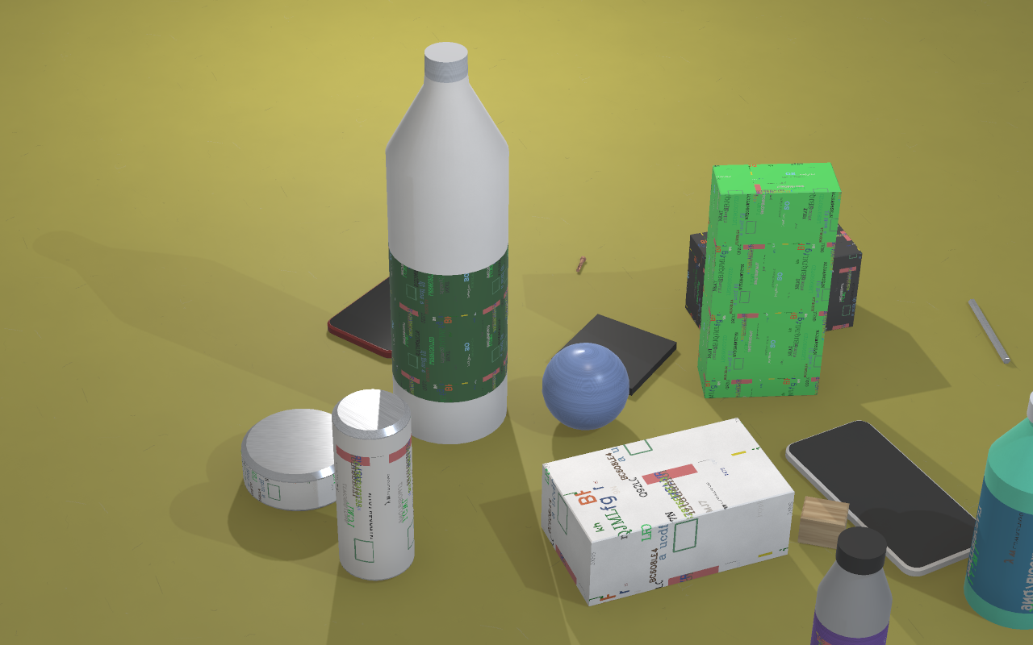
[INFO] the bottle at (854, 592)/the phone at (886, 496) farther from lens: the phone
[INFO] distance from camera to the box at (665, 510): 1.40 m
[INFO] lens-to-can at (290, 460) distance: 1.48 m
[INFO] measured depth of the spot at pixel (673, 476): 1.43 m
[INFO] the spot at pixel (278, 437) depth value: 1.50 m
